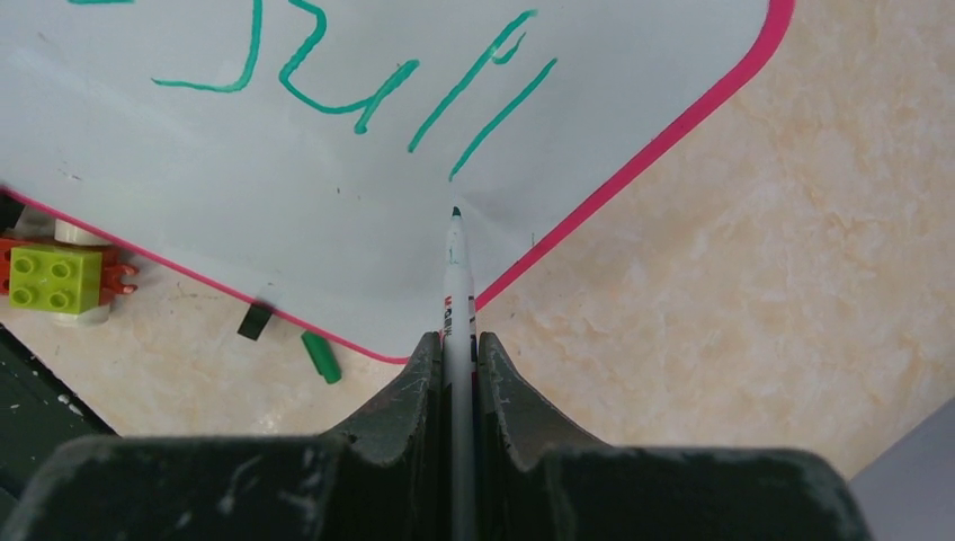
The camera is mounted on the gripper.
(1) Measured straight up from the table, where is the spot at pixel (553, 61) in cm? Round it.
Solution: 19cm
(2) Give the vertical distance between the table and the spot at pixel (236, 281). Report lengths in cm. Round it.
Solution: 4cm
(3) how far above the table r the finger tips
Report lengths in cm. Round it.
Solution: 19cm
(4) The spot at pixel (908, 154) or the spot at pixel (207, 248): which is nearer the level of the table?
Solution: the spot at pixel (908, 154)
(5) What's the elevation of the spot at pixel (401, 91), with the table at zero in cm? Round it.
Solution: 17cm
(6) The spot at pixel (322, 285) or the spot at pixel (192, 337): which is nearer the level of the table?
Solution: the spot at pixel (192, 337)
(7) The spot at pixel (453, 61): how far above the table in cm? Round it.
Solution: 18cm
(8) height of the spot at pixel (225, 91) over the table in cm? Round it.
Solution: 13cm
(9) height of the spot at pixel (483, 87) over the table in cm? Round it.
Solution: 18cm
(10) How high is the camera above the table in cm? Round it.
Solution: 33cm
